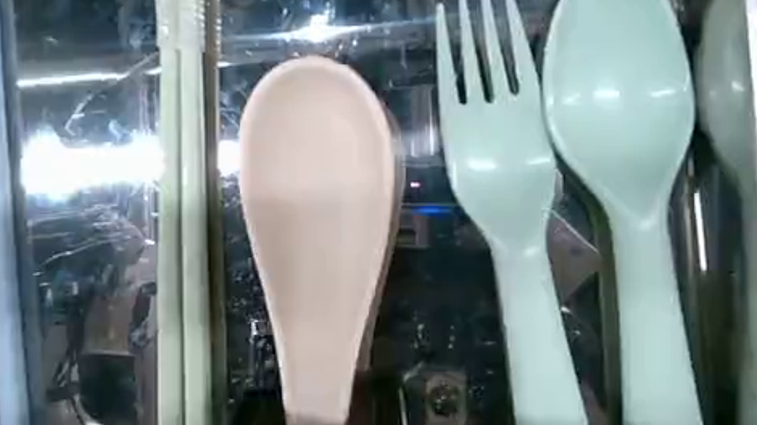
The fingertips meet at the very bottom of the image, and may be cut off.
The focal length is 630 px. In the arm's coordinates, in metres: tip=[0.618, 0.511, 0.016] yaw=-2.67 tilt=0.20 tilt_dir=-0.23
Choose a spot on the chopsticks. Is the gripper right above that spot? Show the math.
Chopsticks: pixel (182, 163)
Going straight down, the gripper lands at: (327, 414)
Offset right in the image ≈ -0.037 m
Offset up in the image ≈ 0.064 m
Image right, in the arm's axes = (cos(yaw), sin(yaw)) = (cos(-2.67), sin(-2.67)) = (-0.891, -0.454)
Image up, in the arm's axes = (-sin(yaw), cos(yaw)) = (0.454, -0.891)
Move = offset right * image right + offset up * image up = -0.037 * (-0.891, -0.454) + 0.064 * (0.454, -0.891) = (0.062, -0.040) m
Target = tip + move = (0.618, 0.511) + (0.062, -0.040) = (0.680, 0.471) m
Length of the move = sqrt(0.062^2 + (-0.040)^2) = 0.074 m
Lined up (within 0.02 m)? 0.074 >= 0.02, so no
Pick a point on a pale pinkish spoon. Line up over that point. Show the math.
Pale pinkish spoon: pixel (319, 193)
Going straight down, the gripper lands at: (327, 414)
Offset right in the image ≈ 0.002 m
Offset up in the image ≈ 0.055 m
Image right, in the arm's axes = (cos(yaw), sin(yaw)) = (cos(-2.67), sin(-2.67)) = (-0.891, -0.454)
Image up, in the arm's axes = (-sin(yaw), cos(yaw)) = (0.454, -0.891)
Move = offset right * image right + offset up * image up = 0.002 * (-0.891, -0.454) + 0.055 * (0.454, -0.891) = (0.023, -0.050) m
Target = tip + move = (0.618, 0.511) + (0.023, -0.050) = (0.641, 0.461) m
Length of the move = sqrt(0.023^2 + (-0.050)^2) = 0.055 m
Lined up already (within 0.02 m)? 0.055 >= 0.02, so no
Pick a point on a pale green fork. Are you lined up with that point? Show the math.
Pale green fork: pixel (498, 176)
Going straight down, the gripper lands at: (327, 414)
Offset right in the image ≈ 0.042 m
Offset up in the image ≈ 0.058 m
Image right, in the arm's axes = (cos(yaw), sin(yaw)) = (cos(-2.67), sin(-2.67)) = (-0.891, -0.454)
Image up, in the arm's axes = (-sin(yaw), cos(yaw)) = (0.454, -0.891)
Move = offset right * image right + offset up * image up = 0.042 * (-0.891, -0.454) + 0.058 * (0.454, -0.891) = (-0.011, -0.071) m
Target = tip + move = (0.618, 0.511) + (-0.011, -0.071) = (0.607, 0.440) m
Length of the move = sqrt((-0.011)^2 + (-0.071)^2) = 0.072 m
Lined up (within 0.02 m)? 0.072 >= 0.02, so no
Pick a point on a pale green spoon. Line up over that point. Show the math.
Pale green spoon: pixel (617, 97)
Going straight down, the gripper lands at: (327, 414)
Offset right in the image ≈ 0.069 m
Offset up in the image ≈ 0.075 m
Image right, in the arm's axes = (cos(yaw), sin(yaw)) = (cos(-2.67), sin(-2.67)) = (-0.891, -0.454)
Image up, in the arm's axes = (-sin(yaw), cos(yaw)) = (0.454, -0.891)
Move = offset right * image right + offset up * image up = 0.069 * (-0.891, -0.454) + 0.075 * (0.454, -0.891) = (-0.027, -0.098) m
Target = tip + move = (0.618, 0.511) + (-0.027, -0.098) = (0.591, 0.413) m
Length of the move = sqrt((-0.027)^2 + (-0.098)^2) = 0.102 m
Lined up already (within 0.02 m)? 0.102 >= 0.02, so no
